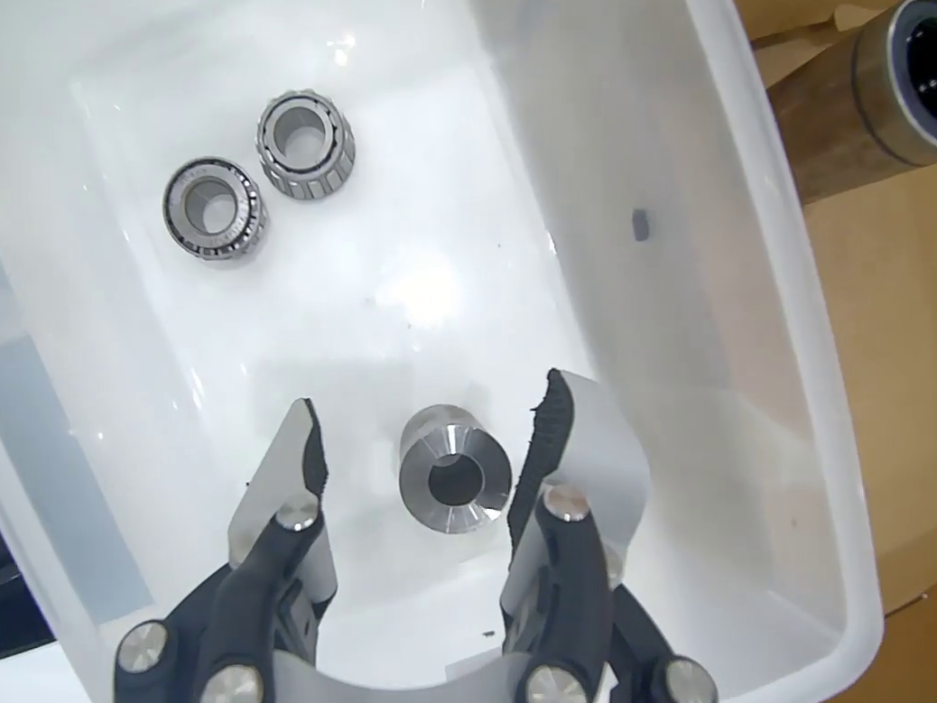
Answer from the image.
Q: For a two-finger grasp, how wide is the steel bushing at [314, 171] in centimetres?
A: 3.6 cm
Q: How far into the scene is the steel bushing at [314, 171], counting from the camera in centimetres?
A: 16.3 cm
